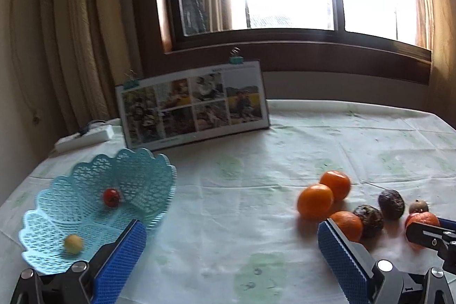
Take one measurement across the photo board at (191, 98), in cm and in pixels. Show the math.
Real span ≈ 13.8 cm
Opposite edges: (186, 70), (199, 140)
Apparent span = √((199 − 186)² + (140 − 70)²) = 71 px
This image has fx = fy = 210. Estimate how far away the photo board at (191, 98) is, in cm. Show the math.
Distance = focal length × real span / apparent span = 210 × 13.8 / 71 = 40.8 cm
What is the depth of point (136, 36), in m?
0.70
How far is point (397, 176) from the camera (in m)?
0.25
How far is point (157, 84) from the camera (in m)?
0.37
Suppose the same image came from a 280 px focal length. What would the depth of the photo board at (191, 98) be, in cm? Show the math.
Distance = focal length × real span / apparent span = 280 × 13.8 / 71 = 54.4 cm
